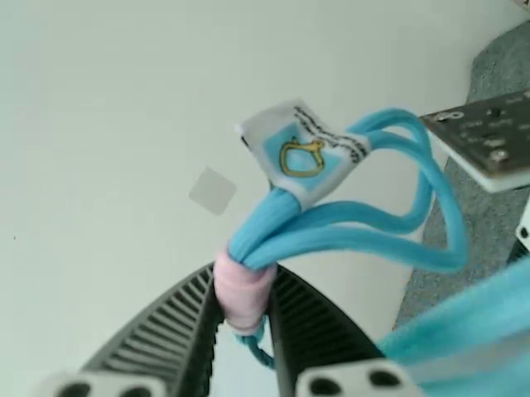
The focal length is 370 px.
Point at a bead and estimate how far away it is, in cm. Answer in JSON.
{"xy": [242, 289], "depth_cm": 10.4}
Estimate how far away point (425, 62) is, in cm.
67.8
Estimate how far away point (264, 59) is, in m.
0.610
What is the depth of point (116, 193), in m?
0.553
